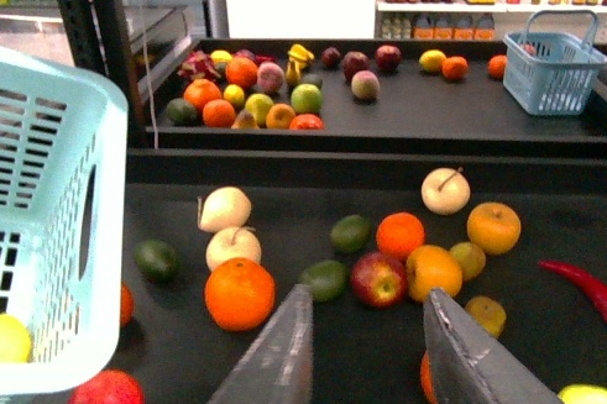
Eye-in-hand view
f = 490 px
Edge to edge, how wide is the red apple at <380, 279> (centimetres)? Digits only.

8.0

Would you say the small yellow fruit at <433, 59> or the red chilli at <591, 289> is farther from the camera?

small yellow fruit

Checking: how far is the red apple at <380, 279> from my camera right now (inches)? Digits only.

27.5

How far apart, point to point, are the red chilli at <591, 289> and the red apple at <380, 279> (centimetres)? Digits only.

32.1

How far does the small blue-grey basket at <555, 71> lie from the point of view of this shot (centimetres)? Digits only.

126.9

